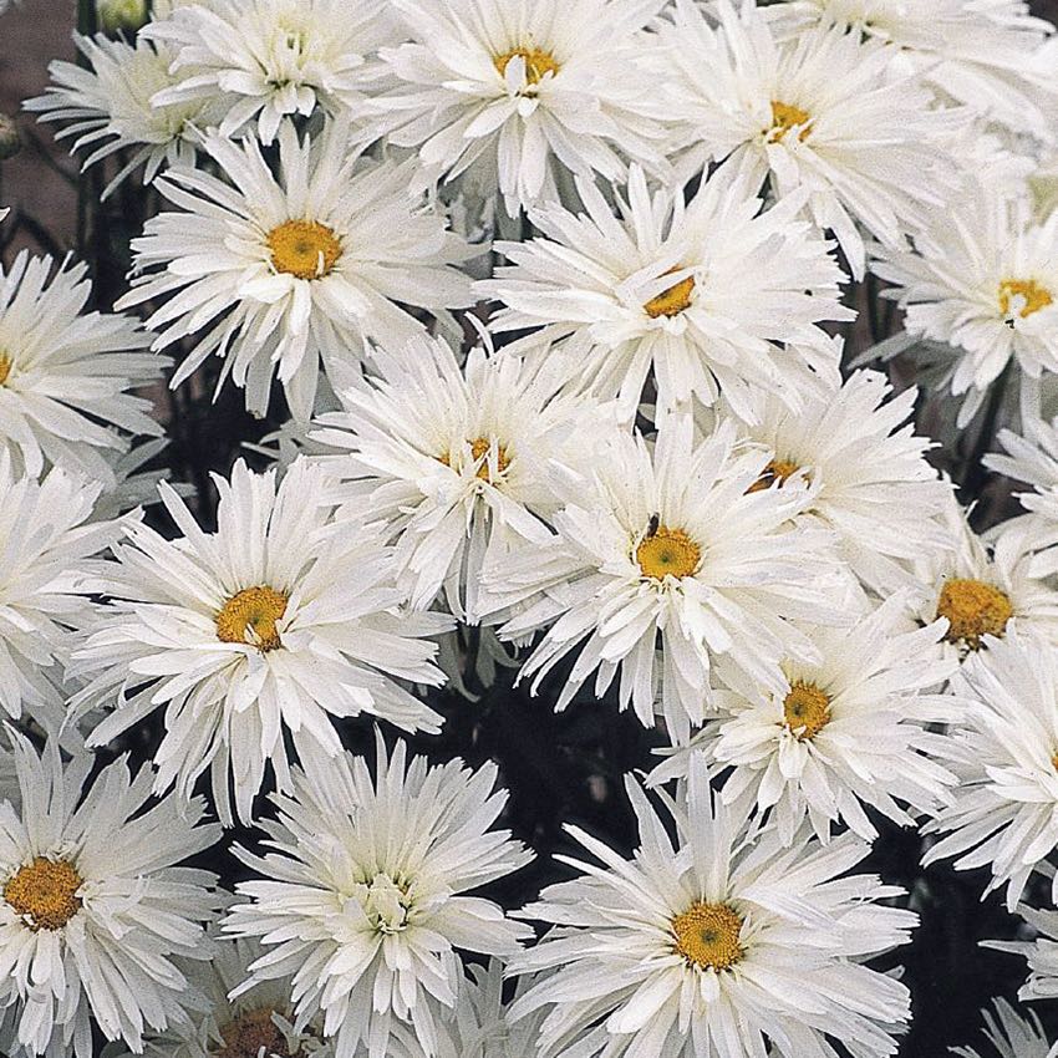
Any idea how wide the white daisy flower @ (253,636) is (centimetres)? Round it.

roughly 9 cm

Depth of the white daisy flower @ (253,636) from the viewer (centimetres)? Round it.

The depth is 65 cm.

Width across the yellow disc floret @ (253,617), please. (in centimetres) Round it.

2 cm

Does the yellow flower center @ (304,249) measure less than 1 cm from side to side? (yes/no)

no

